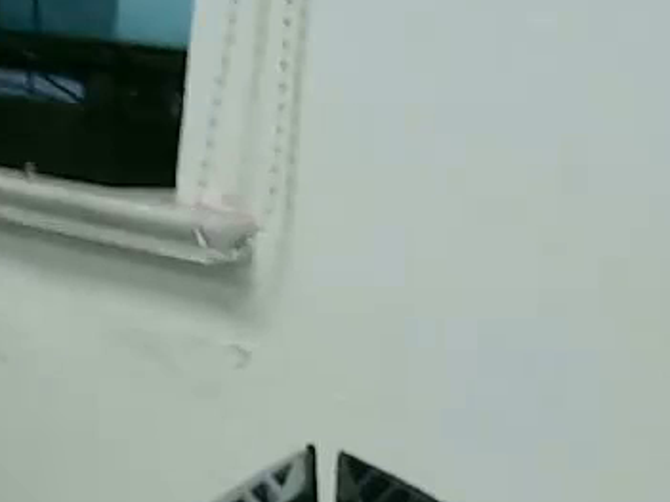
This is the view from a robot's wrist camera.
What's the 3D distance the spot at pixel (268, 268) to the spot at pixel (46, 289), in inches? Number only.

6

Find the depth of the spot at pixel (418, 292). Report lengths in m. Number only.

0.47

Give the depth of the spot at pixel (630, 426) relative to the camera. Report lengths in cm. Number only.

43

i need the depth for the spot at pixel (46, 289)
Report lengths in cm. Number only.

55

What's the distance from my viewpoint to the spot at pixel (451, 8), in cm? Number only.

45

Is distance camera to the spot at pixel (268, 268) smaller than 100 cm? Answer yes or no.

yes

